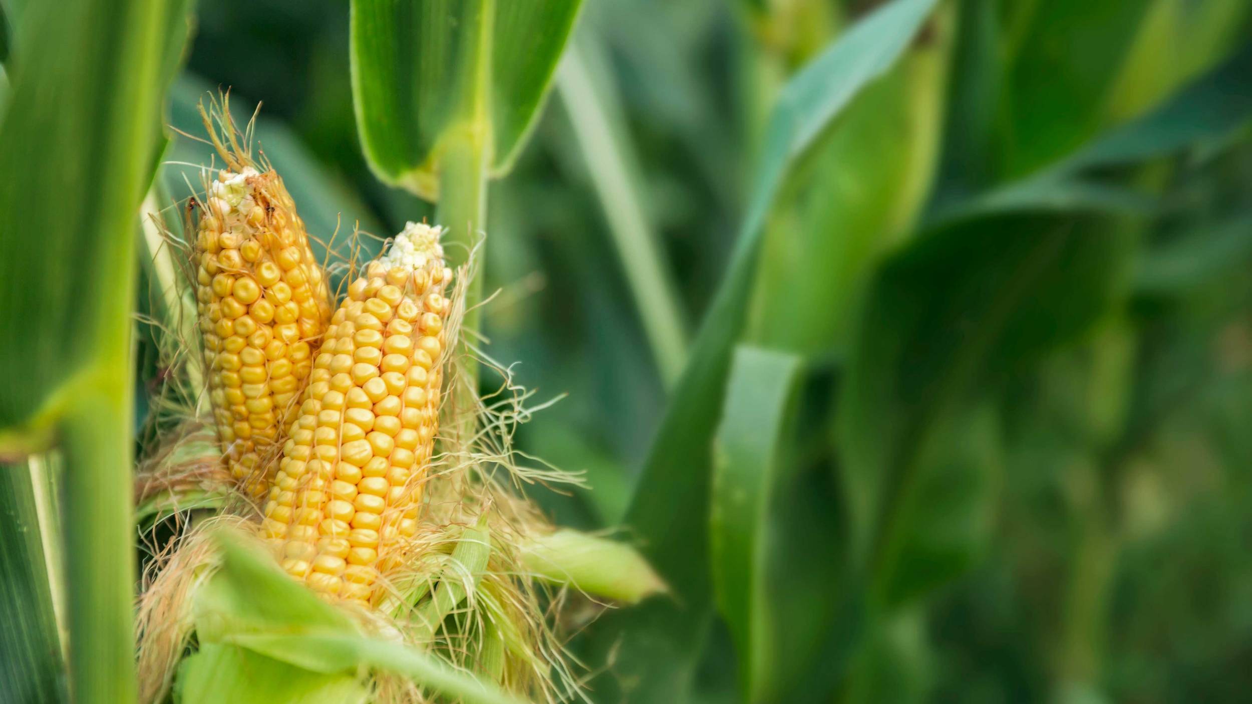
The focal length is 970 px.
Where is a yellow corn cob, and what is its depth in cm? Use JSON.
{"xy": [366, 426], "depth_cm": 36.3}
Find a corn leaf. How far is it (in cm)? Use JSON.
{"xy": [749, 501], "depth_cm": 46.1}
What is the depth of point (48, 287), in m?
0.307
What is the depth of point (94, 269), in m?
0.303
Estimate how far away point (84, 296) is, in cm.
30.6
